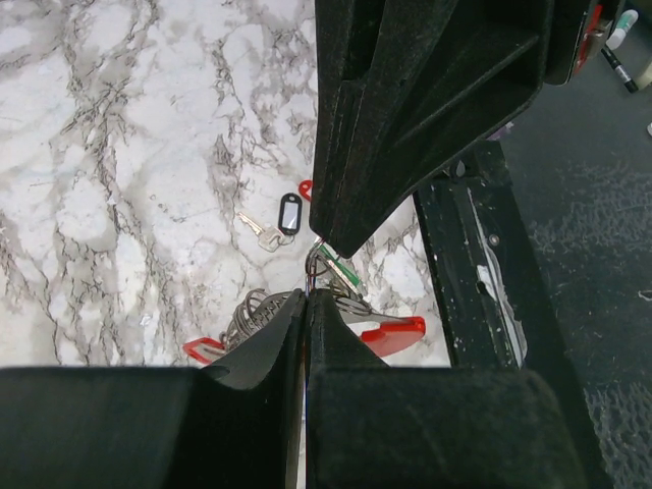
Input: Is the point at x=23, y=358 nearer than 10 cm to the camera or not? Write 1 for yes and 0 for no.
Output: 0
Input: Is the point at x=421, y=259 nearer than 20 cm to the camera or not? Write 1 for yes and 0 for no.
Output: 0
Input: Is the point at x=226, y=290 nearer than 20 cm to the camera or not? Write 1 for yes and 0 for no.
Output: 0
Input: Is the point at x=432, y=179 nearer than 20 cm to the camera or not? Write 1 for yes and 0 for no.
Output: 0
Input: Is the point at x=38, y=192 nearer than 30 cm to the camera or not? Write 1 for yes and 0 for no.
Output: 0
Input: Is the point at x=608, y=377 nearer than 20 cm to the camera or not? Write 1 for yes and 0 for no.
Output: 0
